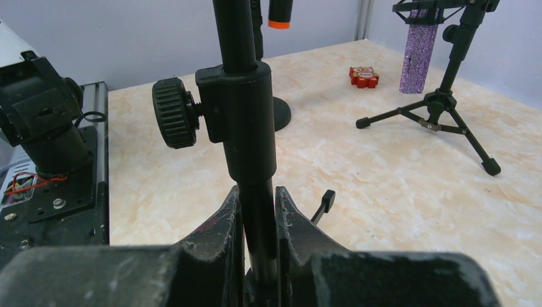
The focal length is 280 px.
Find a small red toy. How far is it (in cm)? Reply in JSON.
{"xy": [363, 77], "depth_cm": 56.9}
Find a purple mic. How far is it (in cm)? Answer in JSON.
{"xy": [422, 32], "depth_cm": 39.9}
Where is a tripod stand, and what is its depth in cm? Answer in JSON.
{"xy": [439, 100], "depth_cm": 39.8}
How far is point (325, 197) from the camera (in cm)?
31.8
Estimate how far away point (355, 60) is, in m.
0.69
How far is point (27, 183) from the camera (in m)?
0.37
